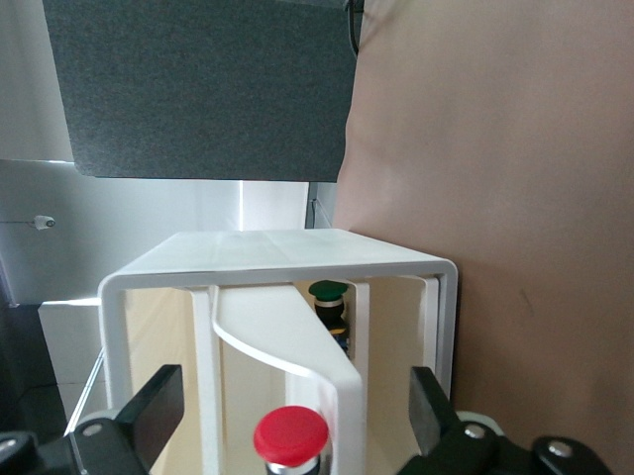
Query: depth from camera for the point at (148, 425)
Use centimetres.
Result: 12.1 cm
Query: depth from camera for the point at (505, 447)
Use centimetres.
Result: 10.3 cm
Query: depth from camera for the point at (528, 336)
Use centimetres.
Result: 26.4 cm
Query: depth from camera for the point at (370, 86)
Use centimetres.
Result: 57.0 cm
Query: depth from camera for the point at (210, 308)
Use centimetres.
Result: 30.3 cm
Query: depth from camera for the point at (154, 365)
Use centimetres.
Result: 37.4 cm
